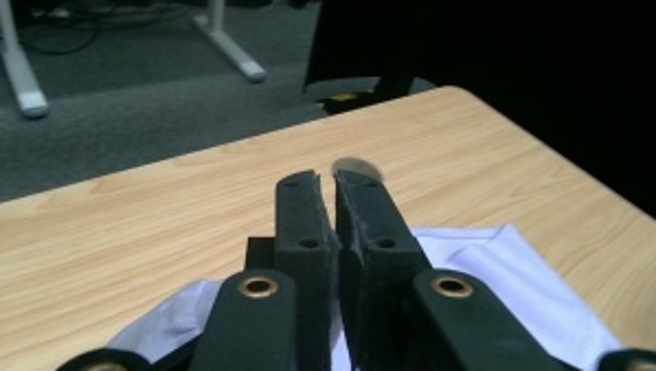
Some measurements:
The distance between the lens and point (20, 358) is 0.252 m.
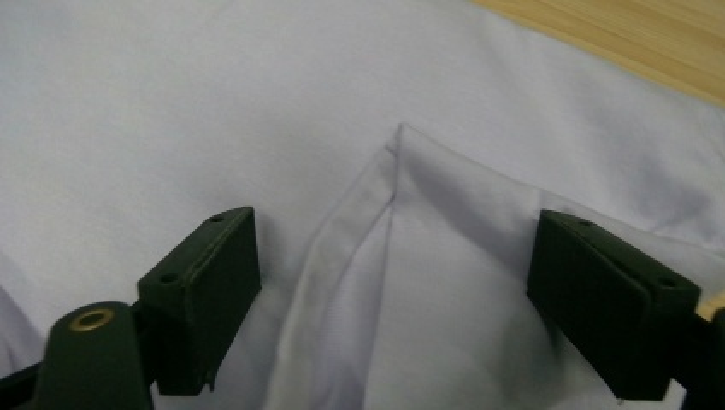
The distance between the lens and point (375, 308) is 0.094 m.
